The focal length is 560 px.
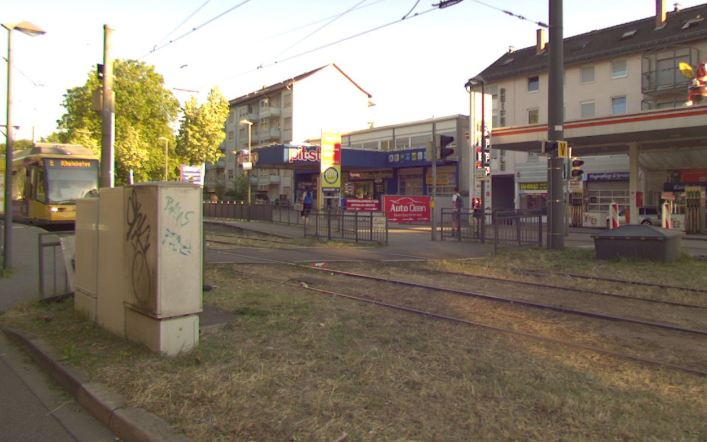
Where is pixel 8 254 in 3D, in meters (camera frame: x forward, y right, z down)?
(11.18, -6.30, 0.58)

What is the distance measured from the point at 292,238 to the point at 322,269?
8203 mm

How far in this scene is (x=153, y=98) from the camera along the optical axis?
6569 cm

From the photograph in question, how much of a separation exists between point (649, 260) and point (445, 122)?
39997 millimetres

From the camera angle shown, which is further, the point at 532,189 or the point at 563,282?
the point at 532,189

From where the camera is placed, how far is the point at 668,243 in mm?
10575

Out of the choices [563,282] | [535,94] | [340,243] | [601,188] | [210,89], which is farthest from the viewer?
[535,94]

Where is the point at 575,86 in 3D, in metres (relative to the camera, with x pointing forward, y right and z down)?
(40.22, 16.62, -9.74)

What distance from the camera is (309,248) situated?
15.7m

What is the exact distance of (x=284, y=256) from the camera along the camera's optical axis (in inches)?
542

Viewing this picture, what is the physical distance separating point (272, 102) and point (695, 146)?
54.3 metres

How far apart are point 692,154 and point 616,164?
247 inches

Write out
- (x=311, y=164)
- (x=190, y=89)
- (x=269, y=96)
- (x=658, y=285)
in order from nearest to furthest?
(x=658, y=285) → (x=190, y=89) → (x=311, y=164) → (x=269, y=96)

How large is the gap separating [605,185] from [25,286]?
37643 millimetres

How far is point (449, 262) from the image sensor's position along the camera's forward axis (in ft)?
40.0

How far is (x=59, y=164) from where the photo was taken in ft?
76.1

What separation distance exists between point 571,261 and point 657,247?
5.55 ft

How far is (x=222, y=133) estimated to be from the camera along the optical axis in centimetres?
3009

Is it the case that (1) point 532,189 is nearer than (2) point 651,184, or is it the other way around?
(2) point 651,184

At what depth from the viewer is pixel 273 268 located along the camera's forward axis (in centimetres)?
1168

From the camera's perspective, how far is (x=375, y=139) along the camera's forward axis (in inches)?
2307

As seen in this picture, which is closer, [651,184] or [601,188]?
[651,184]

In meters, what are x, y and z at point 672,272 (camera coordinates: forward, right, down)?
(9.85, 5.85, 0.93)
